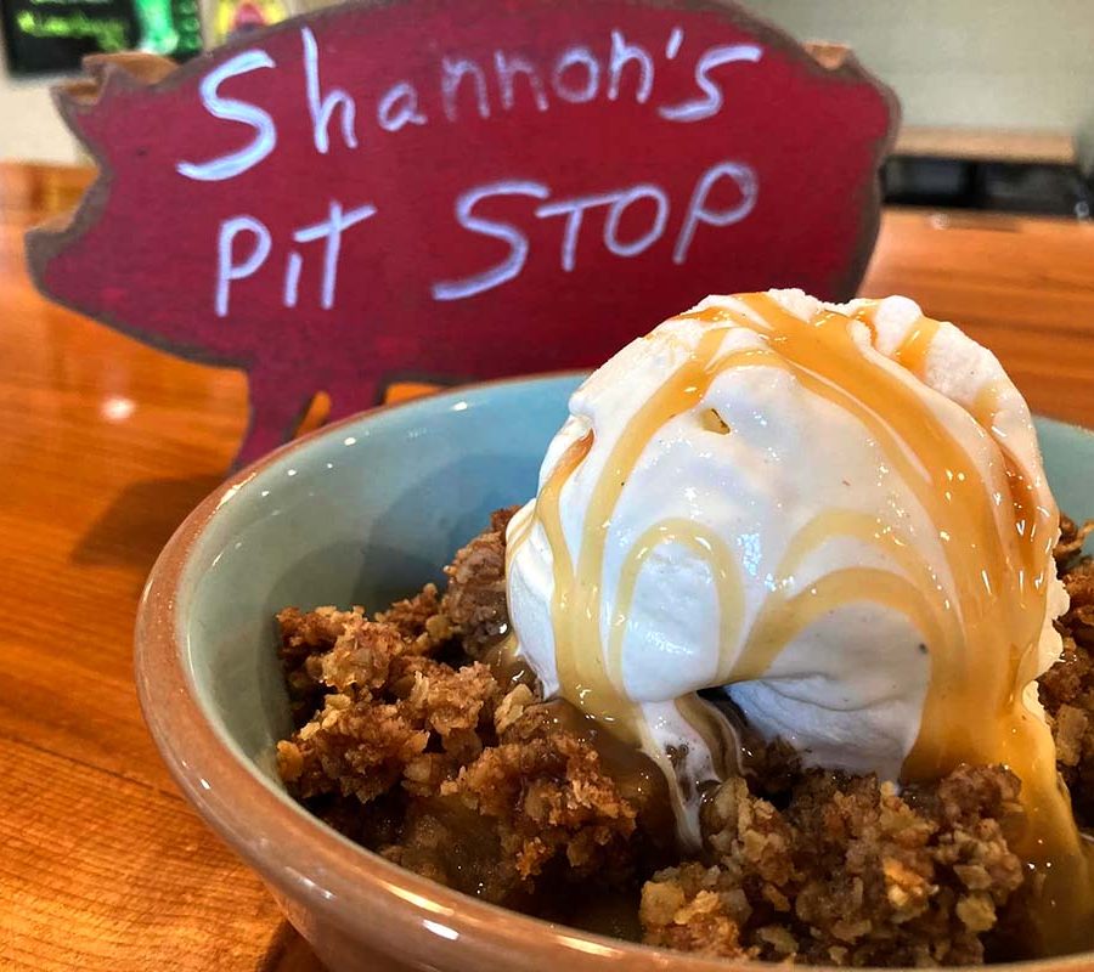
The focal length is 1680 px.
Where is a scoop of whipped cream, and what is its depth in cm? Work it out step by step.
Position in the image: (789, 538)
Opposite edges: (512, 563), (1056, 519)
Size in the image = √((1056 − 512)² + (563 − 519)²) = 546 px
Physical size ≈ 6.5 cm
Distance = focal length × physical size / size in the image = 1680 × 6.5 / 546 = 20.0 cm
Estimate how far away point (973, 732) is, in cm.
19.9
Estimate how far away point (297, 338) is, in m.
0.29
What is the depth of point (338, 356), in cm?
28.8
